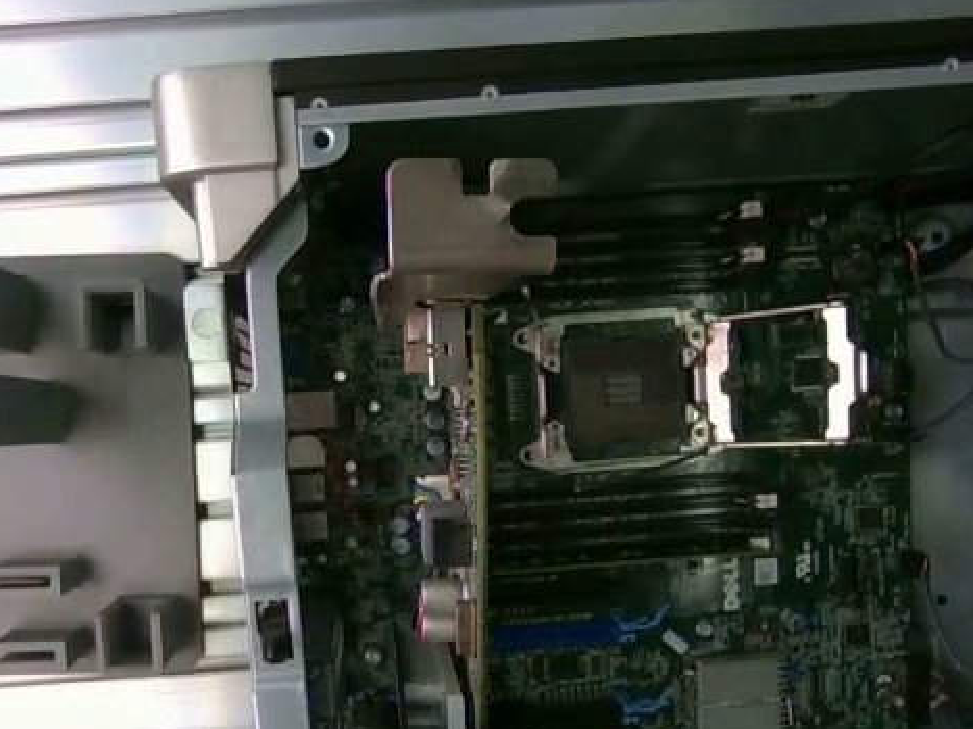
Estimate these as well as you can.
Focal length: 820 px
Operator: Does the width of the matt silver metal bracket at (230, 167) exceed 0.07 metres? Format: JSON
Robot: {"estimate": false}
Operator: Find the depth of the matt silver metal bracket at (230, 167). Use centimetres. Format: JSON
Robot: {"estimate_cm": 23.8}
